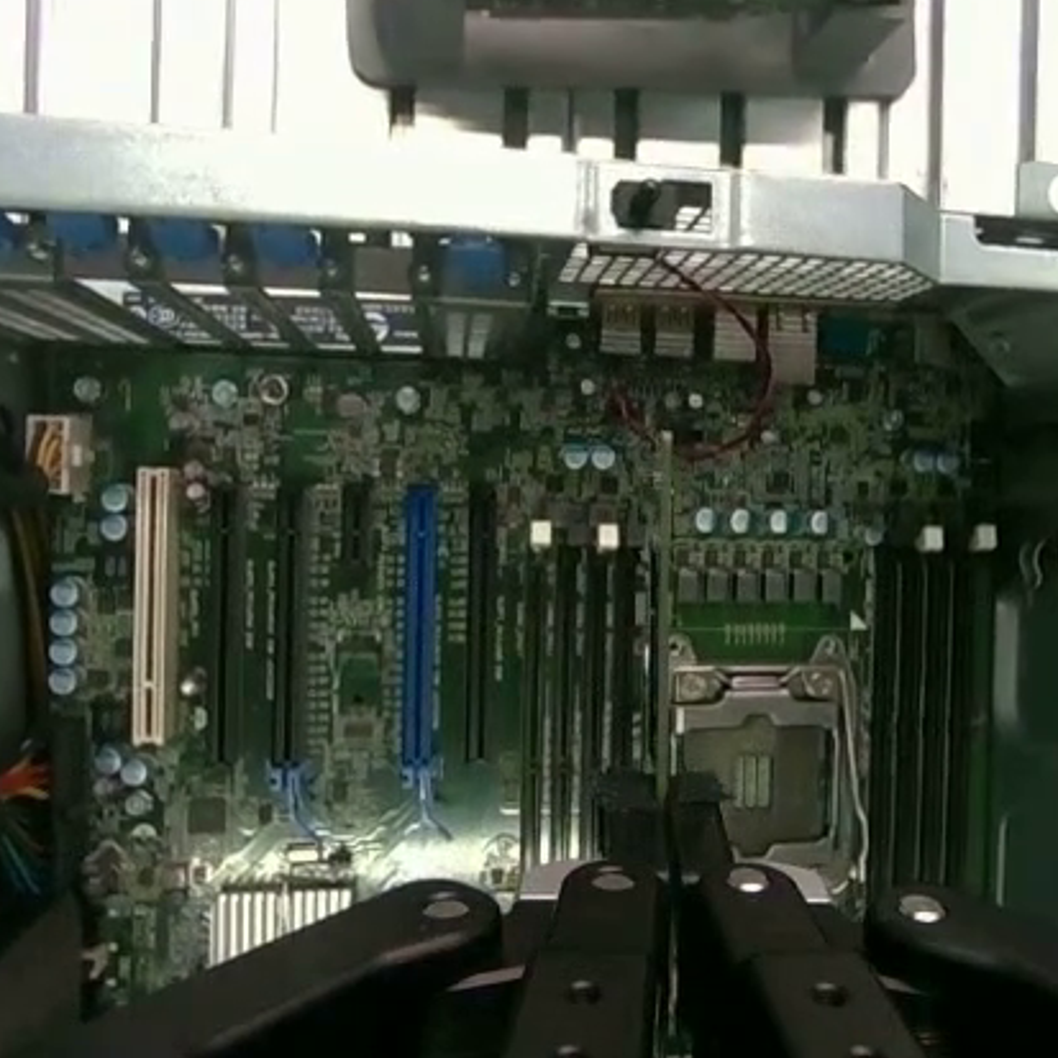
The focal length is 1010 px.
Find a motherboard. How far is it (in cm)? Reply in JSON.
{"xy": [375, 605], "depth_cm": 33.3}
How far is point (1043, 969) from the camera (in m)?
0.090
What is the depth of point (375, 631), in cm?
33.3
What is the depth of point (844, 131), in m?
0.379
